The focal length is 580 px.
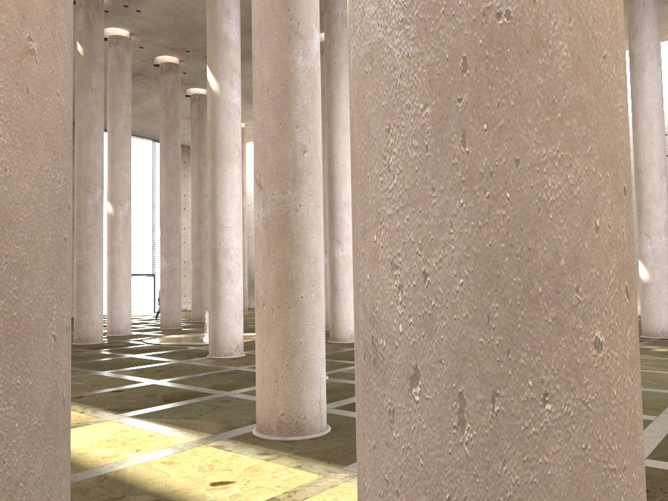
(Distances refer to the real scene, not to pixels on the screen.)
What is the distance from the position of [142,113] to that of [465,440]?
3118cm

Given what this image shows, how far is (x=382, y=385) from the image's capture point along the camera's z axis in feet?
4.94

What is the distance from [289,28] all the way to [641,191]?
42.8 feet

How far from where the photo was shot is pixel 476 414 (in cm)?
134

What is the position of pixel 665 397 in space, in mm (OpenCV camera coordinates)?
(4558, 2021, 7949)

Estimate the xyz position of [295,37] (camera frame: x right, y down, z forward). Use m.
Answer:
(-0.43, -2.37, 6.45)

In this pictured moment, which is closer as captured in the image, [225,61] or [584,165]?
[584,165]

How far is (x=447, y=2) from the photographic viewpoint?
141 centimetres

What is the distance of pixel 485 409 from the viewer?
1.34 m

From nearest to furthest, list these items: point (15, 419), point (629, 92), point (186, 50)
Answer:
point (15, 419)
point (186, 50)
point (629, 92)

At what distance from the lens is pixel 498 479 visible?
1.32 m

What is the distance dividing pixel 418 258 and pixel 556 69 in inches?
21.8

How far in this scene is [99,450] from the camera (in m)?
5.90

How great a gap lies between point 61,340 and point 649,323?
54.4 ft

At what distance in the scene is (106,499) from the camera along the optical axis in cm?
455

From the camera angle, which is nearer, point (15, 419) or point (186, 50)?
point (15, 419)

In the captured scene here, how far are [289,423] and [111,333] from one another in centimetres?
1494

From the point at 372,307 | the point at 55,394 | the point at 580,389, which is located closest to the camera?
the point at 580,389

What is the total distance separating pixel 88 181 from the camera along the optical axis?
16956mm

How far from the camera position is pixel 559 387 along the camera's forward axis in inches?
52.3

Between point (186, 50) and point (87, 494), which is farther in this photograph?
point (186, 50)

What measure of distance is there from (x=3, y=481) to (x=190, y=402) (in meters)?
6.49

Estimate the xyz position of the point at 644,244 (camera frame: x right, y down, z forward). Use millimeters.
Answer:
(8476, -169, 15808)
